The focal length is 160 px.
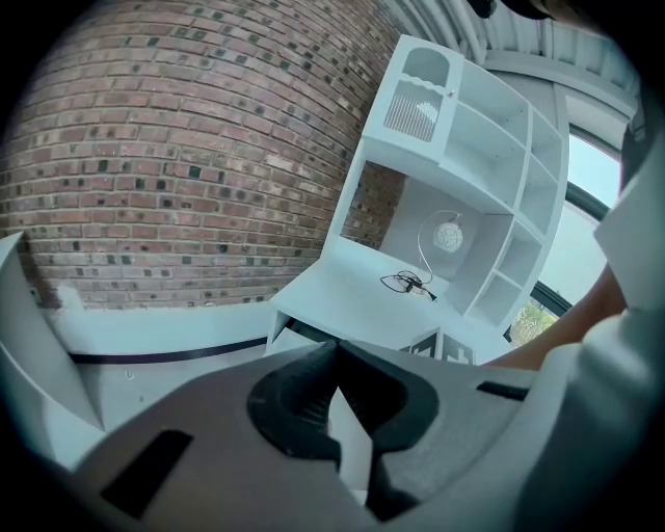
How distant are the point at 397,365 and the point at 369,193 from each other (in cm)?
110.4

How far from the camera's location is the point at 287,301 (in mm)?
339

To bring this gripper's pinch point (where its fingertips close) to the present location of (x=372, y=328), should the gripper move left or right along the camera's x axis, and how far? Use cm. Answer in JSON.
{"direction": "right", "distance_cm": 8.3}

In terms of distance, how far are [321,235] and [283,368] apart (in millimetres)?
904

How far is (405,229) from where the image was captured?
1.271m

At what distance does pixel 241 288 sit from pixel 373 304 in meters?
0.687

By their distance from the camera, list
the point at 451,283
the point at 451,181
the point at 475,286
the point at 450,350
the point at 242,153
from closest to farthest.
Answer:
1. the point at 450,350
2. the point at 242,153
3. the point at 451,181
4. the point at 475,286
5. the point at 451,283

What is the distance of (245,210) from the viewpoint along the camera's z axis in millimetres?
606

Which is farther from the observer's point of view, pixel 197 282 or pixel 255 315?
pixel 255 315

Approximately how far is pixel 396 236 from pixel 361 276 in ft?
2.849

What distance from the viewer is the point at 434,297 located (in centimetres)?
65.0

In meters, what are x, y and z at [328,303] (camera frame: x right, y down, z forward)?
(-0.013, 0.098, 0.391)

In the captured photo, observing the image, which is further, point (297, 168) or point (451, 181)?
point (297, 168)

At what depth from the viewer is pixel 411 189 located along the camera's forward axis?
1.193 m

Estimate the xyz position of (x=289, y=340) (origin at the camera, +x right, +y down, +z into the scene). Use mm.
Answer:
(-127, 214, 412)

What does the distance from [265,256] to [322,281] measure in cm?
43.3

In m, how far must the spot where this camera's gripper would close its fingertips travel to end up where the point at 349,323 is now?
0.249

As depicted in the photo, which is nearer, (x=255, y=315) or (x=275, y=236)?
(x=275, y=236)

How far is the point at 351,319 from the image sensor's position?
14.25 inches

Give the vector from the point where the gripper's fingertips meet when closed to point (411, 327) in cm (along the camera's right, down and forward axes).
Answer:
(21.7, 12.8, 29.8)

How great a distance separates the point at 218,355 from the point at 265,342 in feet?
1.100

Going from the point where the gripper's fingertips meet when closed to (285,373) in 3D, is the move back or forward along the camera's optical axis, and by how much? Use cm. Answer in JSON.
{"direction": "back", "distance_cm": 4.9}

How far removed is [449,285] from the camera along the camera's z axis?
792 millimetres

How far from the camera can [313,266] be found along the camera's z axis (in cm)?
58.0

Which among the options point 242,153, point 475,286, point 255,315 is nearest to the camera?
point 242,153

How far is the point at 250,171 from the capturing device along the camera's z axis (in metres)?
0.541

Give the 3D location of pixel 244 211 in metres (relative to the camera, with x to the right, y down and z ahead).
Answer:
(-0.385, -0.232, 0.605)
